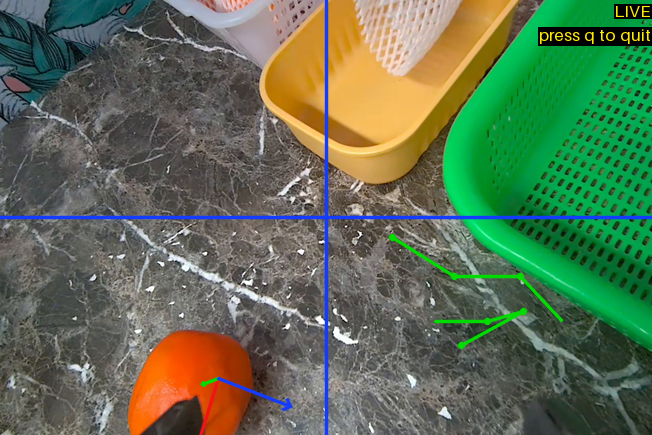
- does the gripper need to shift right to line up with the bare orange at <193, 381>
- No
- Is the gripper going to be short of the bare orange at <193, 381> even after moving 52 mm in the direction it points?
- Yes
